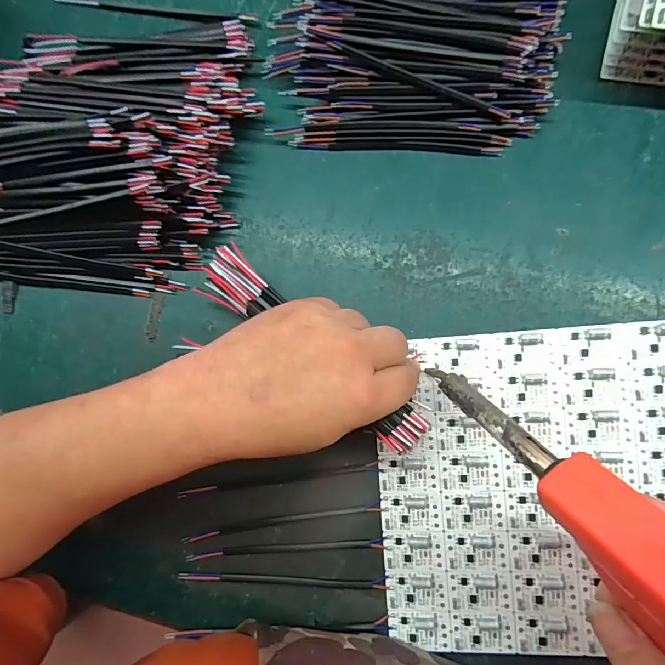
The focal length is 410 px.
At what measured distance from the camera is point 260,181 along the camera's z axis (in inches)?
12.54

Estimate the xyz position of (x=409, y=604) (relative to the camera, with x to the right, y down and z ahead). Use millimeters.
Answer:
(51, 181, 258)

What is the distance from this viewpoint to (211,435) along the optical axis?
19.7 cm

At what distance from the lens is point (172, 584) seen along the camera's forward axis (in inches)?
11.37

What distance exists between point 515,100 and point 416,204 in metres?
0.086

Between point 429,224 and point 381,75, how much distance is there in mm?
104

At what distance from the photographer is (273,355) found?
0.204 m

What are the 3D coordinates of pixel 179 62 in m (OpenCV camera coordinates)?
(-0.109, -0.191, 0.317)

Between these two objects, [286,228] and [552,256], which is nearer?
[552,256]

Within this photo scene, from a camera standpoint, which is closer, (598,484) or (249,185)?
(598,484)

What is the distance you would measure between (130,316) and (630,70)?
1.248 feet

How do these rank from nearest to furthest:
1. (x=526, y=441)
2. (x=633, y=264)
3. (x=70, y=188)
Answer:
(x=526, y=441)
(x=633, y=264)
(x=70, y=188)

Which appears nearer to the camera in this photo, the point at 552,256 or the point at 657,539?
the point at 657,539

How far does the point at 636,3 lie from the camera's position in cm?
24.9

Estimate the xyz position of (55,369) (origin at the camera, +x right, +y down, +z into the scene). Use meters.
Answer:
(-0.214, 0.030, 0.325)

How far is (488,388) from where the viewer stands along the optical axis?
26.8 centimetres

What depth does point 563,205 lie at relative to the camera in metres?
0.277

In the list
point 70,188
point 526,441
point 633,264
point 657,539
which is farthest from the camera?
point 70,188

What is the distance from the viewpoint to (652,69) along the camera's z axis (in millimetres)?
274

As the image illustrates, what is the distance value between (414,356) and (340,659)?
6.98 inches

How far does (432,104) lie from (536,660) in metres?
0.368

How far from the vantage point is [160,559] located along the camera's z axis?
0.291m

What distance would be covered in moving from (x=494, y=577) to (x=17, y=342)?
1.285ft
